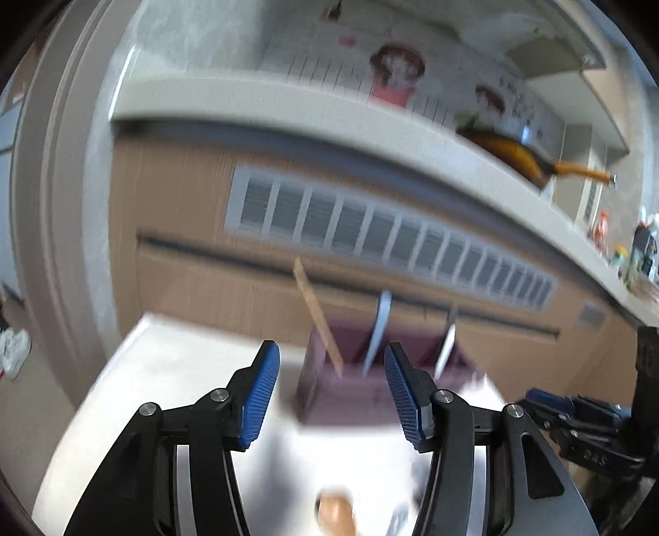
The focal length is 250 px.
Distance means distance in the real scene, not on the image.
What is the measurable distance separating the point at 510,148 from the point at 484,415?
2.002 feet

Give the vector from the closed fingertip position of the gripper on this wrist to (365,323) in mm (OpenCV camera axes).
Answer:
(39, 14, 145)

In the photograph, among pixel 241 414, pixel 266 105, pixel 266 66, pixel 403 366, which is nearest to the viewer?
pixel 241 414

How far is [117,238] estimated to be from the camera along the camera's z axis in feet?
0.888

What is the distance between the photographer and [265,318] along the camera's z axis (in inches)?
13.36

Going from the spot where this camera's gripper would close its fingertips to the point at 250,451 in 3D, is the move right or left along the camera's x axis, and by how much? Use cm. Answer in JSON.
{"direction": "left", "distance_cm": 7.6}

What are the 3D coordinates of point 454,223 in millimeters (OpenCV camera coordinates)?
(163, -73, 301)

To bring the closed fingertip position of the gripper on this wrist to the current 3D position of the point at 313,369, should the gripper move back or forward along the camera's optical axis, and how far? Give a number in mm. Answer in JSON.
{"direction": "forward", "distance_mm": 95}

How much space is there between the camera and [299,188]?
27.2 centimetres

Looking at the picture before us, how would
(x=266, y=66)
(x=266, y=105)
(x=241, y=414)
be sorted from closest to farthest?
1. (x=241, y=414)
2. (x=266, y=105)
3. (x=266, y=66)

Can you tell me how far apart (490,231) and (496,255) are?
42 mm

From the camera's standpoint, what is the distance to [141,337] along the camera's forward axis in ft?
0.845

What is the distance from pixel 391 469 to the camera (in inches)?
8.18

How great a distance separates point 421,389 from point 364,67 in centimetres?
93.3

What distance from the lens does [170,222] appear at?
0.273 meters

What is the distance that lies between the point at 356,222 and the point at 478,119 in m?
0.869

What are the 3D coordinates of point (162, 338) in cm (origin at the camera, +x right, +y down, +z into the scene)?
(-22.4, 8.0, 27.7)

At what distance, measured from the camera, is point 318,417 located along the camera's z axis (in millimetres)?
221

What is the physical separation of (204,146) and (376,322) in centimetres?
28.5

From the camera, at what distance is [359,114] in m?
0.220

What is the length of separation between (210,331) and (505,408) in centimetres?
35.9

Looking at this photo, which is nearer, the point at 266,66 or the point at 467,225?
the point at 467,225

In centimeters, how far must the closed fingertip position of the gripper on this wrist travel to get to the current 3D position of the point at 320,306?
20.5

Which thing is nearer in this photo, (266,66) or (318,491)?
(318,491)

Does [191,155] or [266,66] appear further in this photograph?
[266,66]

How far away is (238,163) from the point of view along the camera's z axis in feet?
0.835

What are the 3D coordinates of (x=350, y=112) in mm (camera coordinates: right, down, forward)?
(21, -169, 219)
